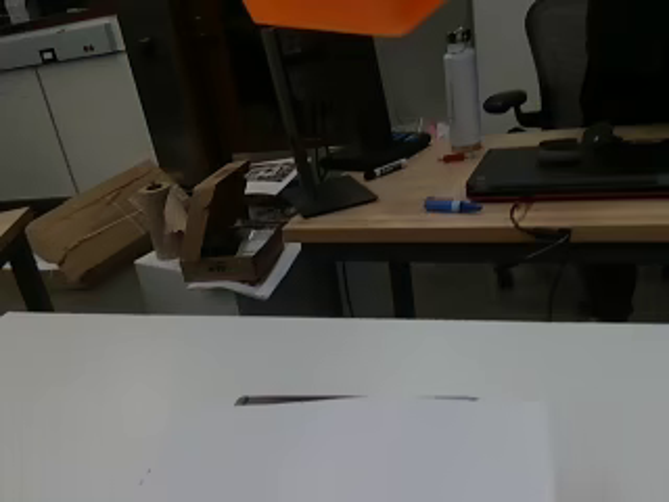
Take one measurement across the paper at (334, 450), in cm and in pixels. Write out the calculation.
Actual span ≈ 20.3 cm
Edges: (164, 450), (548, 450)
Apparent span = 548 - 164 = 384 px
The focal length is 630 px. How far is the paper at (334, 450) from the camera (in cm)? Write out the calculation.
Distance = focal length * actual span / apparent span = 630 * 20.3 / 384 = 33.3 cm
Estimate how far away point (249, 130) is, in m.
4.081
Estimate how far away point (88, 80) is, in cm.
400.3
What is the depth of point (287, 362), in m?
0.598
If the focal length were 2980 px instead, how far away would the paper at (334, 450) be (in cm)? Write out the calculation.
Distance = focal length * actual span / apparent span = 2980 * 20.3 / 384 = 157.5 cm
